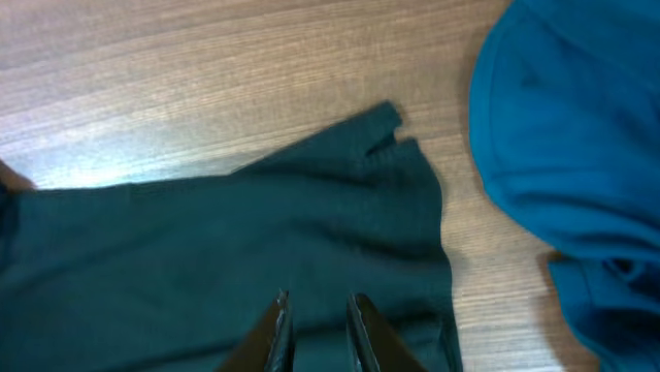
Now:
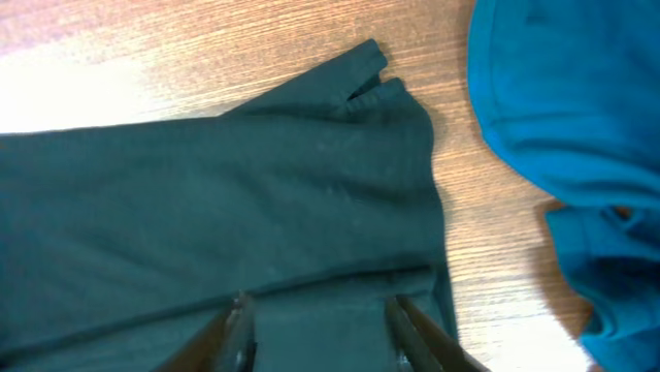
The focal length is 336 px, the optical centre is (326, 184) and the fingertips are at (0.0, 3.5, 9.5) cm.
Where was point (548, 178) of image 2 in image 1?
[548, 229]
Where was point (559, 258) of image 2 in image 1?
[563, 308]
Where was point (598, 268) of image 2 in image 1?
[602, 319]
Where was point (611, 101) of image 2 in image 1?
[605, 159]
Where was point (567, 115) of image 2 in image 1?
[564, 169]
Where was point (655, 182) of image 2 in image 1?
[653, 236]
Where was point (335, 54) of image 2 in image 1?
[346, 109]
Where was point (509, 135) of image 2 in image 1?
[510, 188]
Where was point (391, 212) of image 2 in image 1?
[399, 264]
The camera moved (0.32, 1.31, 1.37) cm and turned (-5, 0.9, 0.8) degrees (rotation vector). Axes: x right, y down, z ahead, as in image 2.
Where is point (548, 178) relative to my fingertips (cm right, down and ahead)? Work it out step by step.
Same point in image 1: (548, 229)
Lens distortion: small, but the point shifts too little to triangulate reliably
Depth by eye: about 21.7 cm
Right of the camera: about 14.5 cm
Down from the camera: about -0.4 cm
From the fingertips = (right, down, depth) - fingertips = (14.5, -0.4, 21.7) - (0.0, 3.5, 9.5) = (14.5, -3.9, 12.2) cm
Between the fingers? no
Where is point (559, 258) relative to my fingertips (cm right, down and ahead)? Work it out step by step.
Same point in image 1: (563, 308)
Lens distortion: small, but the point shifts too little to triangulate reliably
Depth by eye: about 22.2 cm
Right of the camera: about 15.6 cm
Down from the camera: about 5.0 cm
From the fingertips = (right, down, depth) - fingertips = (15.6, 5.0, 22.2) - (0.0, 3.5, 9.5) = (15.6, 1.5, 12.7) cm
Between the fingers? no
